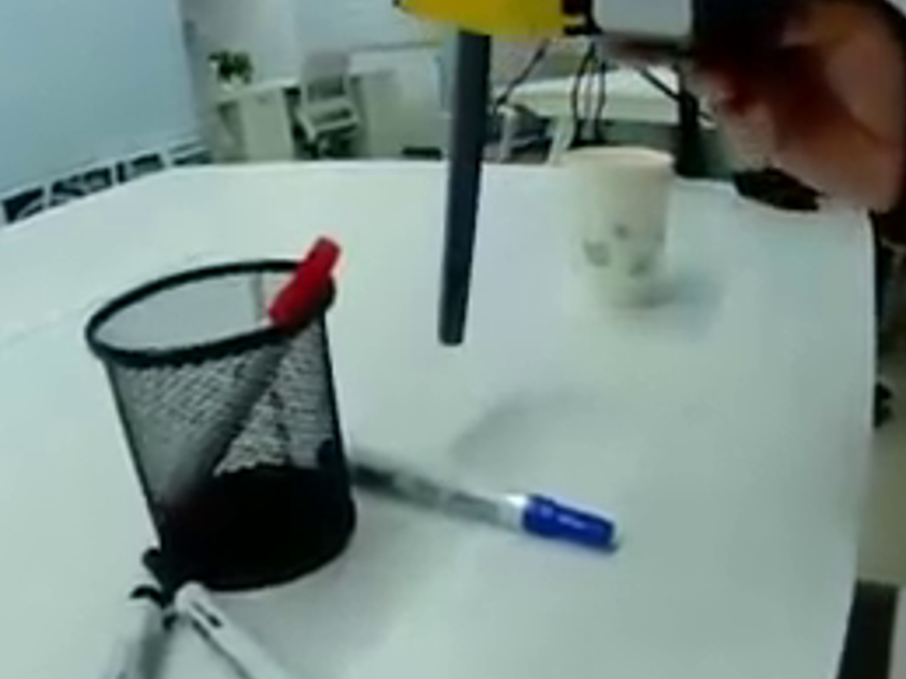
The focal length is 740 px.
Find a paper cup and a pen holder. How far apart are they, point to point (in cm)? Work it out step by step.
Paper cup: pixel (624, 183), depth ≈ 40.2 cm
Pen holder: pixel (229, 411), depth ≈ 22.9 cm
Offset in the image plane ≈ 24.8 cm
Depth offset = 40.2 - 22.9 = 17.3 cm
Distance = √(offset in the image plane² + depth offset²) = √(24.8² + 17.3²) = 30.2 cm
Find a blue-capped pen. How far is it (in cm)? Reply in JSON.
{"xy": [522, 512], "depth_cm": 26.9}
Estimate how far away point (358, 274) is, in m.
0.566
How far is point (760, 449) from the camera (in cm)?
29.7
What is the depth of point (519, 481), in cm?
30.3
